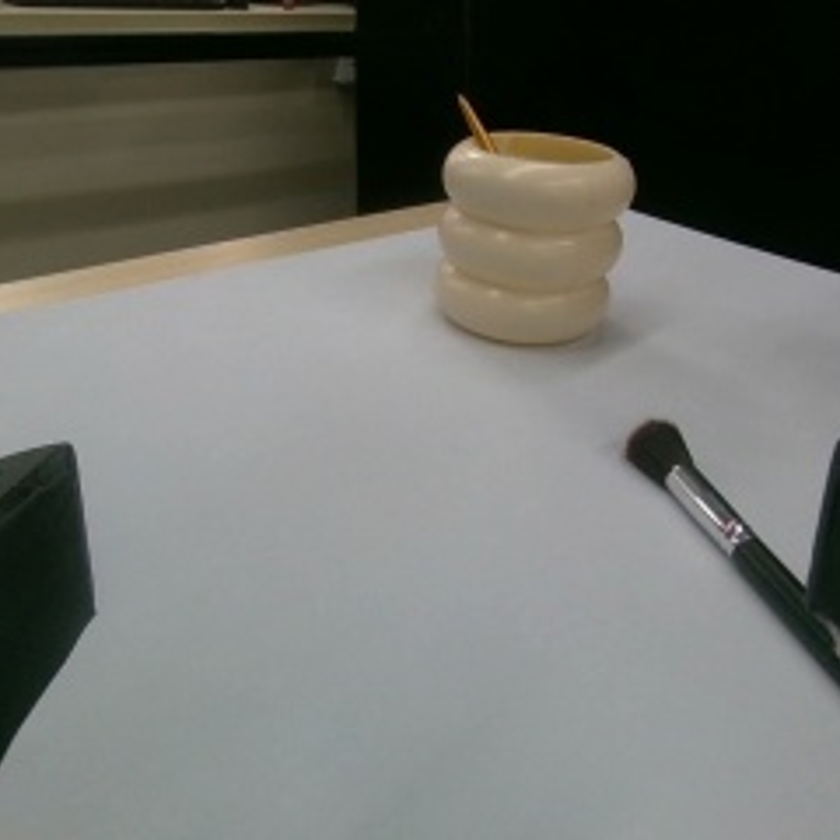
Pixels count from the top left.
**Camera directions only: what left/right, up/down and forward/back move takes the cream holder @ [537, 194] to the brush @ [656, 449]?**
Right by 0.036m, down by 0.125m and back by 0.062m.

**In this gripper camera view, is the cream holder @ [537, 194] too wide to fit between fingers that open to 0.052m?**
Yes.

